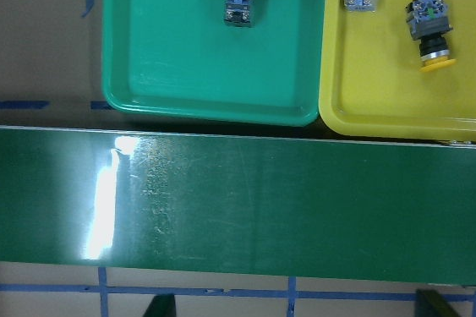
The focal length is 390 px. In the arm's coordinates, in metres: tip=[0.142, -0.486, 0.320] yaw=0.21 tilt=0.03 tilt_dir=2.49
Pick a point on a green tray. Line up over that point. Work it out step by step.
Green tray: at (174, 62)
Where the gripper would land: (280, 193)
Error right in the image: about -0.121 m
Error up in the image: about 0.148 m
Image right, in the arm's axes = (cos(yaw), sin(yaw)) = (cos(0.21), sin(0.21)) = (0.978, 0.208)
Image up, in the arm's axes = (-sin(yaw), cos(yaw)) = (-0.208, 0.978)
Move = error right * image right + error up * image up = -0.121 * (0.978, 0.208) + 0.148 * (-0.208, 0.978) = (-0.149, 0.120) m
Target = tip + move = (0.142, -0.486) + (-0.149, 0.120) = (-0.007, -0.366) m
Length of the move = sqrt((-0.149)^2 + 0.120^2) = 0.191 m
Already lined up (within 0.02 m)? 0.191 >= 0.02, so no
